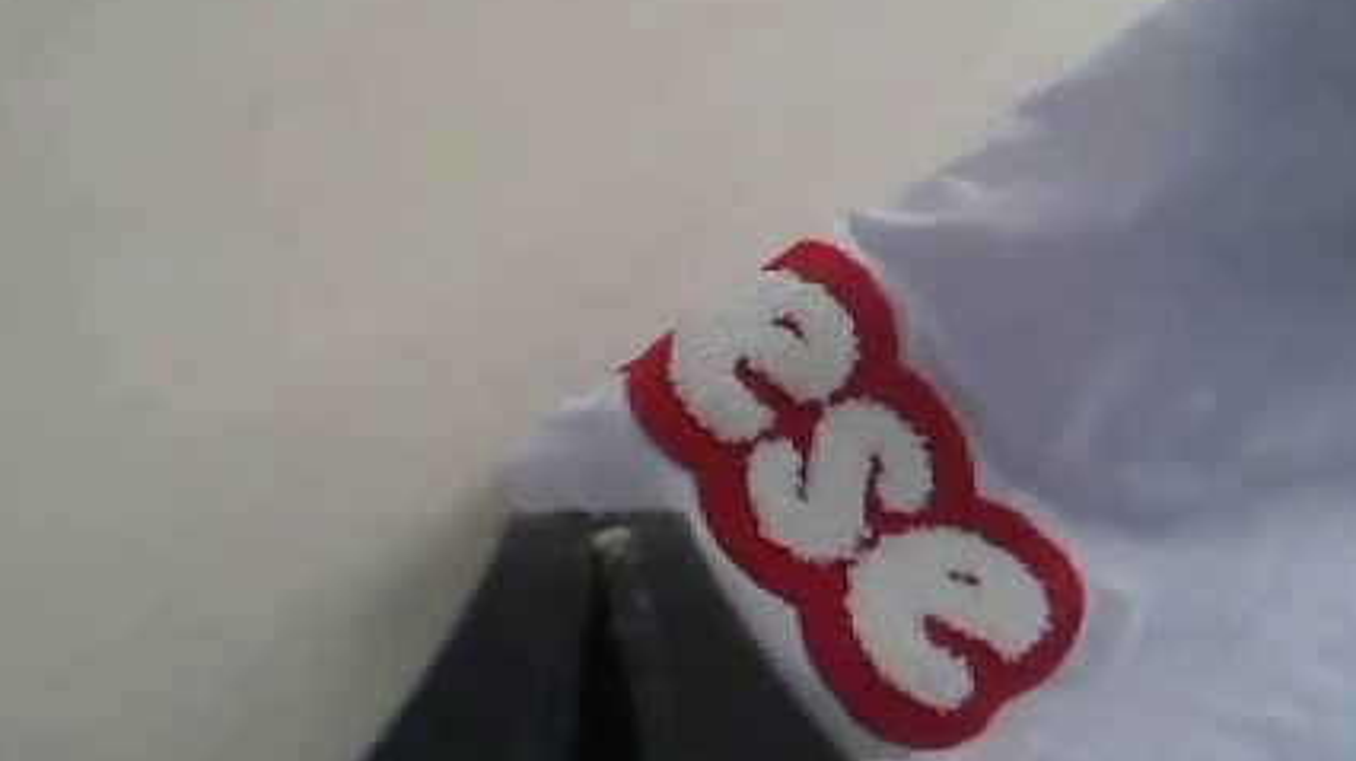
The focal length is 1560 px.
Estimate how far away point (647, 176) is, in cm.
47.5
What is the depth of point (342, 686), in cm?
39.8
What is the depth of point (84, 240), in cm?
46.4
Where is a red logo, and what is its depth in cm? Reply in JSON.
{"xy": [937, 603], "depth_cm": 39.0}
